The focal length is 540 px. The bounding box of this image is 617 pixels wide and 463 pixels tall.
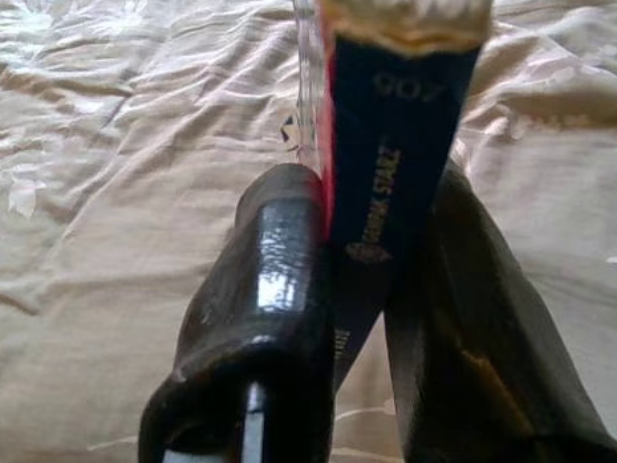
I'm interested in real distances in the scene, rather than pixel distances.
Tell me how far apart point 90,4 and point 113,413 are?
439mm

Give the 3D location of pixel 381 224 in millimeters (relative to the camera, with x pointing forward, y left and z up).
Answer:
(63, -9, 1)

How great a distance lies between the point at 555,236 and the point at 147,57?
0.384 m

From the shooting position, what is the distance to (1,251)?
0.411 m

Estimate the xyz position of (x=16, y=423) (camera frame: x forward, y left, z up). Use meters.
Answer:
(0.336, 0.183, -0.121)

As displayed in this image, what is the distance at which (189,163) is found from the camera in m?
0.406

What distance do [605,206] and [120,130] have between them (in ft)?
1.208

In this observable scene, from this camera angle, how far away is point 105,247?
38.6 cm

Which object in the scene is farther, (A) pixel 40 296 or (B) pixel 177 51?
(B) pixel 177 51

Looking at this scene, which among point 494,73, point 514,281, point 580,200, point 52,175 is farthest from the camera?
point 52,175

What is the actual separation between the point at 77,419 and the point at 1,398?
61 mm

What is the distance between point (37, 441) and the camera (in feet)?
1.076

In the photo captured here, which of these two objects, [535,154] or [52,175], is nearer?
[535,154]

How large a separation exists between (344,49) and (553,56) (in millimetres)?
355

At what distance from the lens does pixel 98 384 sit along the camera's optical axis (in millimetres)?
331

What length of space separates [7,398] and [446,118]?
372mm

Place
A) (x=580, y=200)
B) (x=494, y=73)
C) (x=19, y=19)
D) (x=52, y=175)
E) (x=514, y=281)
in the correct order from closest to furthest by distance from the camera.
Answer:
1. (x=514, y=281)
2. (x=580, y=200)
3. (x=494, y=73)
4. (x=52, y=175)
5. (x=19, y=19)

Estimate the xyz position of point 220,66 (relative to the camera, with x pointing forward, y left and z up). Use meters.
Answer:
(0.456, 0.074, 0.139)

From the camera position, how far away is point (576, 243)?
289 mm

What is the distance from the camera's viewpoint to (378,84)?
0.199ft

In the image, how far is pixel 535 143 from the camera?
0.333 meters

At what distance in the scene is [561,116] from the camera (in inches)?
13.23

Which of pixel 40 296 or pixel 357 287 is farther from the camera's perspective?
pixel 40 296
